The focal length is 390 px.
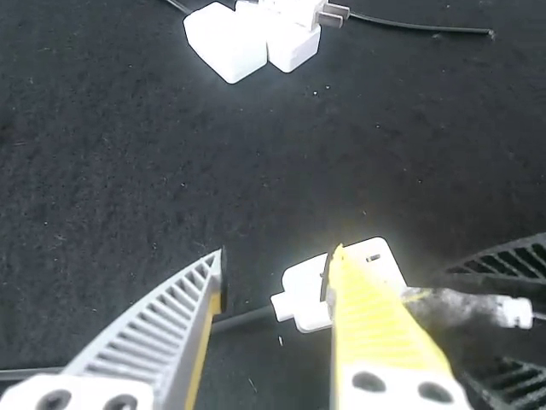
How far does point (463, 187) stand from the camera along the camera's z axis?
0.675ft

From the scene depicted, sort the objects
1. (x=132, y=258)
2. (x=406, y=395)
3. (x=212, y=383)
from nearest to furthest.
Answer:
(x=406, y=395), (x=212, y=383), (x=132, y=258)

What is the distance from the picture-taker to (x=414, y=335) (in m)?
0.081

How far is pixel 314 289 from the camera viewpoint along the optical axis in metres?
0.162

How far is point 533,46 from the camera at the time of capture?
0.825ft

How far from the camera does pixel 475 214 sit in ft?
0.654

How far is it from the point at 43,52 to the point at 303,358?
230 mm

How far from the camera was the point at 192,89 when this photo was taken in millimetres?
229

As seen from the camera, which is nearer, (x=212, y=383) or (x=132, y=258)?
(x=212, y=383)

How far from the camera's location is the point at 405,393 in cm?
6.5

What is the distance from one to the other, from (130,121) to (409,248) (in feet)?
0.534

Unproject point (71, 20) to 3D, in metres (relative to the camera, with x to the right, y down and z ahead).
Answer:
(-0.123, -0.115, 0.250)

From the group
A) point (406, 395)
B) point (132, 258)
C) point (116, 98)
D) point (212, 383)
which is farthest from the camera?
point (116, 98)

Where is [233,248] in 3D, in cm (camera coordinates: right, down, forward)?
(-1.5, 2.4, 18.9)

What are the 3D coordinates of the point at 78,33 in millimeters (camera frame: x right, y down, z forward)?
(-116, -104, 245)

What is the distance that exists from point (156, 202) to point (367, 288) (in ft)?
0.429

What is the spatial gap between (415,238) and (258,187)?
0.270 ft

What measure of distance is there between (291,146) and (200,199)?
0.191 ft

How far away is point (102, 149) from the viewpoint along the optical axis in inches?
8.26

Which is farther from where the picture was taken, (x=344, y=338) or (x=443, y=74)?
(x=443, y=74)

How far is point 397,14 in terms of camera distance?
259 mm

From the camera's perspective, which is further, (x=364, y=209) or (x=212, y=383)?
(x=364, y=209)
